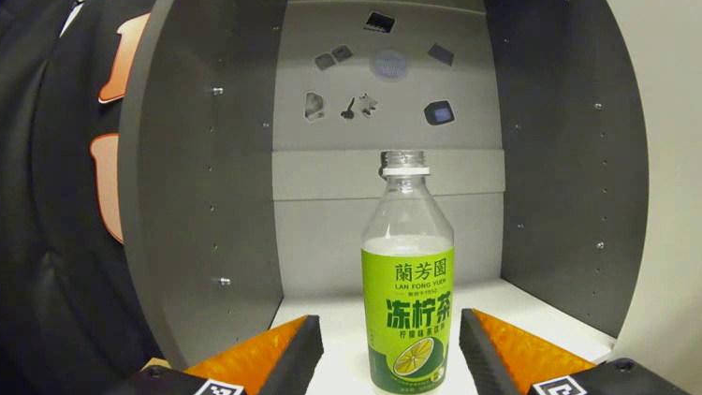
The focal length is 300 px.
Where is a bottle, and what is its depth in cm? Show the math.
Position in the image: (409, 231)
Opposite edges: (362, 272), (453, 272)
Apparent span = 453 - 362 = 91 px
True span ≈ 5.7 cm
Distance = focal length * true span / apparent span = 300 * 5.7 / 91 = 18.8 cm
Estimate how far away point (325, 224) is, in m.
0.399
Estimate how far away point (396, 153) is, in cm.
19.2
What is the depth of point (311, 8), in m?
0.408
